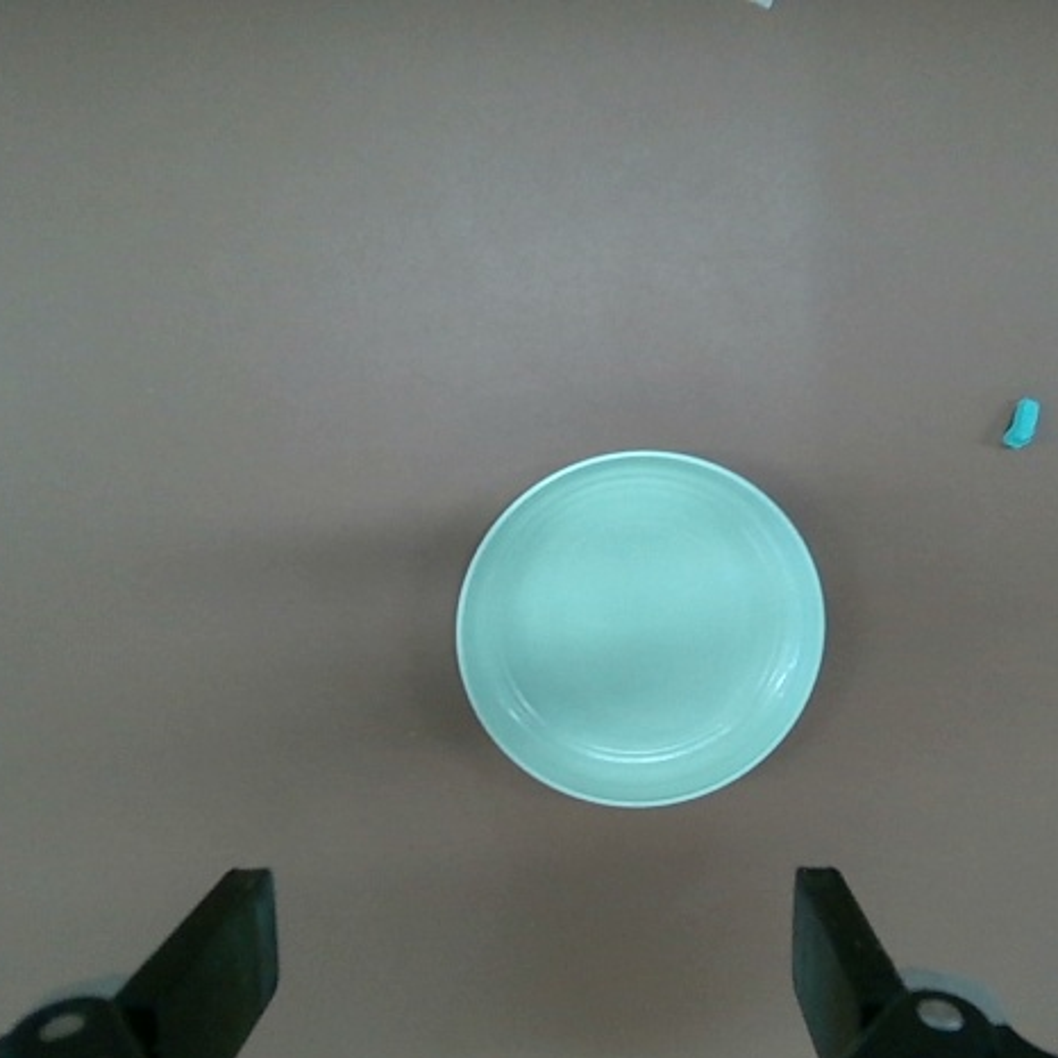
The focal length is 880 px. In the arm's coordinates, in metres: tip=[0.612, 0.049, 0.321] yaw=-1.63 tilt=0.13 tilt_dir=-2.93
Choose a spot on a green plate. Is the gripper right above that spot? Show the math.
Green plate: pixel (643, 623)
Going straight down, the gripper lands at: (552, 544)
Gap right in the picture ≈ 0.049 m
Gap up in the picture ≈ -0.046 m
Picture right, in the arm's axes = (cos(yaw), sin(yaw)) = (cos(-1.63), sin(-1.63)) = (-0.059, -0.998)
Picture up, in the arm's axes = (-sin(yaw), cos(yaw)) = (0.998, -0.059)
Move = gap right × picture right + gap up × picture up = 0.049 × (-0.059, -0.998) + (-0.046) × (0.998, -0.059) = (-0.049, -0.046) m
New position = tip + move = (0.612, 0.049) + (-0.049, -0.046) = (0.563, 0.003) m
Distance to move = √((-0.049)² + (-0.046)²) = 0.067 m
Lined up (within 0.02 m)? 0.067 ≥ 0.02, so no
